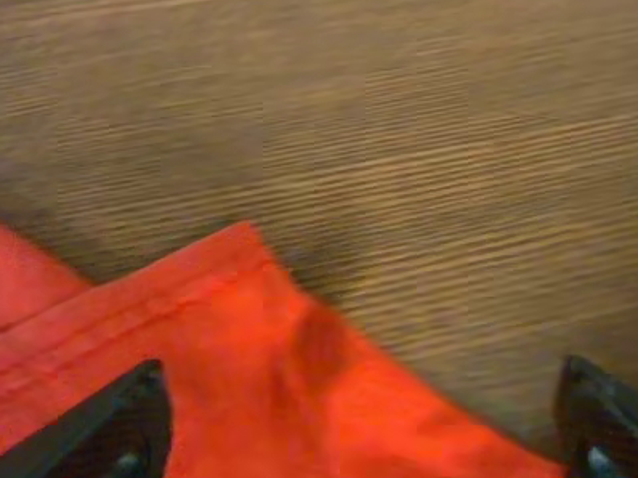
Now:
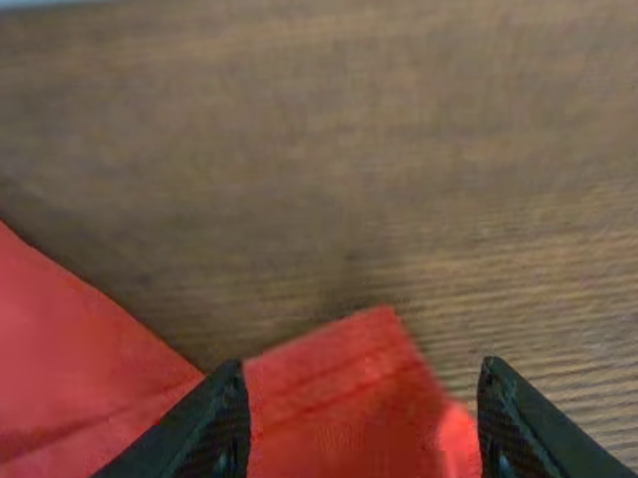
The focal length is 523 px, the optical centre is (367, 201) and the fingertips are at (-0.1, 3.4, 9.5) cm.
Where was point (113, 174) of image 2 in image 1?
[4, 128]
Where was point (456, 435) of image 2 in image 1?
[304, 313]
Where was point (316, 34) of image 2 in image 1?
out of view
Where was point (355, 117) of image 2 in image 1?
[217, 69]
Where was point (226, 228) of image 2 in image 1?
[109, 168]
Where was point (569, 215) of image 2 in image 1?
[393, 140]
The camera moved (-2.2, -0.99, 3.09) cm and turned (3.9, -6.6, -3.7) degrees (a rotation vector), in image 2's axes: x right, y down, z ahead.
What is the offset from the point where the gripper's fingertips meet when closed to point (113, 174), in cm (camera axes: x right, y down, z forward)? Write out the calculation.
Match in image 1: (4, 128)
Lens distortion: small
Corrected for the turn = (4, 128) rotated by (-3.9, 6.6, 3.7) degrees = (93, 148)
Disparity in y = 148 - 174 = -26 px
Pixels from centre = 148 - 201 = -53 px
Depth = (focal length · move down - pixels from centre · move ahead) / disparity = (523 · (-0.99) - (-53) · 3.09) / (-26) = (-517.77 - (-163.77)) / (-26) = -354 / (-26) = 13.6 cm
Right of the camera = (x - centre x) · depth / focal length = (113 - 367) · 13.6 / 523 = -6.6 cm
Down from the camera = (y - centre y) · depth / focal length = (174 - 201) · 13.6 / 523 = -0.7 cm
Offset = (right, down, depth) - fingertips = (-6.6, -0.7, 13.6) - (-0.1, 3.4, 9.5) = (-6.5, -4.1, 4.1) cm
Between the fingers? no
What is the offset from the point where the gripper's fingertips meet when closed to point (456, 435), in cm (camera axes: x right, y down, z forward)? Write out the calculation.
Match in image 1: (304, 313)
Lens distortion: small
Corrected for the turn = (304, 313) rotated by (-3.9, 6.6, 3.7) degrees = (356, 347)
Disparity in x = 356 - 456 = -100 px
Pixels from centre = 356 - 367 = -11 px
Depth = (focal length · move right - pixels from centre · move ahead) / disparity = (523 · (-2.2) - (-11) · 3.09) / (-100) = (-1150.6 - (-33.99)) / (-100) = -1116.61 / (-100) = 11.2 cm
Right of the camera = (x - centre x) · depth / focal length = (456 - 367) · 11.2 / 523 = 1.9 cm
Down from the camera = (y - centre y) · depth / focal length = (435 - 201) · 11.2 / 523 = 5.0 cm
Offset = (right, down, depth) - fingertips = (1.9, 5.0, 11.2) - (-0.1, 3.4, 9.5) = (2.0, 1.6, 1.7) cm
Between the fingers? no
